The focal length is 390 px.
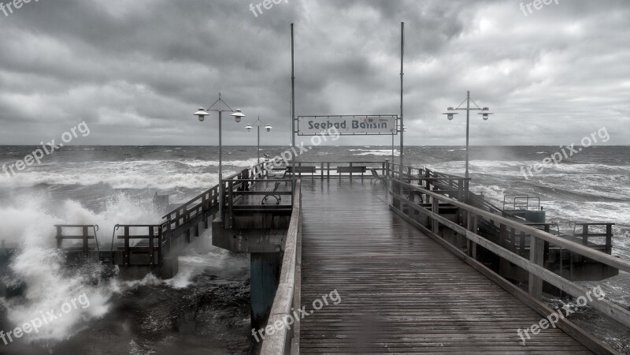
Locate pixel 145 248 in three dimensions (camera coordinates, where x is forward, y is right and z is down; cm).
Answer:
(1361, -587, 247)

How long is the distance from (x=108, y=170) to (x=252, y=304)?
65728 millimetres

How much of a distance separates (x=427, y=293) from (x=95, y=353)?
9978mm

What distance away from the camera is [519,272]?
12.9 meters

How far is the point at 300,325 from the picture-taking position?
486cm

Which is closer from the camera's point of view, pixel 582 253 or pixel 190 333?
pixel 582 253

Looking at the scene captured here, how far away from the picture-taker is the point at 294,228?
6.51 meters

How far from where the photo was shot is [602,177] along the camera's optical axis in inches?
2675

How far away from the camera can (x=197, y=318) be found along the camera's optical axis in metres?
13.9

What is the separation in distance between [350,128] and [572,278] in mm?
9607

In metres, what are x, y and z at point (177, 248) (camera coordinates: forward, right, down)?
(14.70, -5.14, 2.66)

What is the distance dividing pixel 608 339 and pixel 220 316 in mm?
13429

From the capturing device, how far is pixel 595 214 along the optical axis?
3503cm

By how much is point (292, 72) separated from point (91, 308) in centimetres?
1106

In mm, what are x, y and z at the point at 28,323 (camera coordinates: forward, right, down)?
(13086, -9526, 4835)

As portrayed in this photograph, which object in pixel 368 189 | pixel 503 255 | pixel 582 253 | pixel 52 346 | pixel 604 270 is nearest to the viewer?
pixel 582 253

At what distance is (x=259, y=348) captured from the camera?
448 inches

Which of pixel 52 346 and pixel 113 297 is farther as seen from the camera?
pixel 113 297

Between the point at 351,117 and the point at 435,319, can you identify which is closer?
the point at 435,319

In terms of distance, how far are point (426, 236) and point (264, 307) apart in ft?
18.5

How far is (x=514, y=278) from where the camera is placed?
1286 centimetres

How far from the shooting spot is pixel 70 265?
1473 cm

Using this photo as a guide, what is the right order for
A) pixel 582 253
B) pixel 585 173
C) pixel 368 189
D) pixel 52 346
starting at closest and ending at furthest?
pixel 582 253, pixel 52 346, pixel 368 189, pixel 585 173
